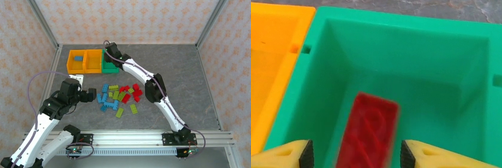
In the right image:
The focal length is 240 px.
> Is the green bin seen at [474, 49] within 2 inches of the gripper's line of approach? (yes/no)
no
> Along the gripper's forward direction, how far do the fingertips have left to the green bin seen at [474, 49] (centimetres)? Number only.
6
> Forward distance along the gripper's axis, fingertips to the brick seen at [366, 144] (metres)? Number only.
0.06
